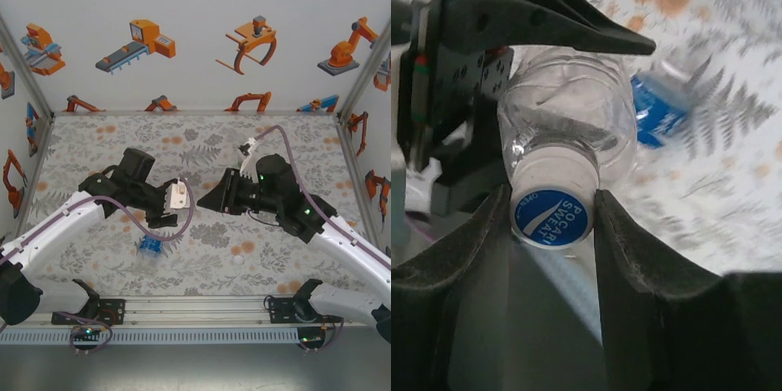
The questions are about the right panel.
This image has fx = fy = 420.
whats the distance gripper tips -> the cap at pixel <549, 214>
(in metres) Close to 0.036m.
